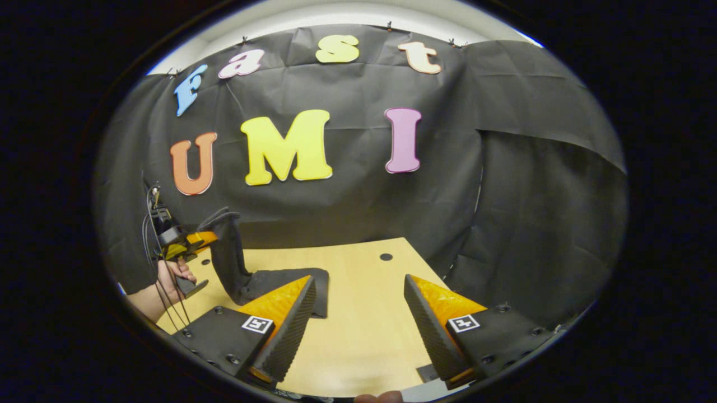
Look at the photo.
nearest to cam (pixel [274, 304]|pixel [480, 182]) ... Pixel [274, 304].
pixel [274, 304] ↔ pixel [339, 131] distance ... 26.1 inches.
true distance pixel [480, 182] to pixel [505, 256] ... 18.8 inches.
range to pixel [240, 113] ... 19.5 inches.
pixel [339, 131] to pixel [350, 331] depth separation ... 10.0 inches.
pixel [296, 100] depth from viewpoint ... 21.2 inches.
pixel [505, 256] camera depth ... 26.4 inches.
